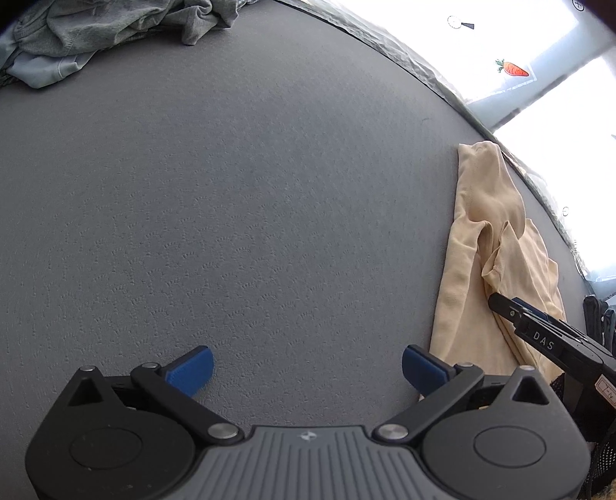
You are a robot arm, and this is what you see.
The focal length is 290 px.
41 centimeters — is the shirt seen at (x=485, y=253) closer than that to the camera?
Yes

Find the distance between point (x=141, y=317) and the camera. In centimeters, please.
13.7 centimeters

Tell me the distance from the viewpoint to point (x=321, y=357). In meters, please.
0.175 meters

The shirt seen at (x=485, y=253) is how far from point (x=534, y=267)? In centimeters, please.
20.6 centimeters

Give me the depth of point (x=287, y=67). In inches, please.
10.3 inches

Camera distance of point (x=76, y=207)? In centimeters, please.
13.4 centimeters

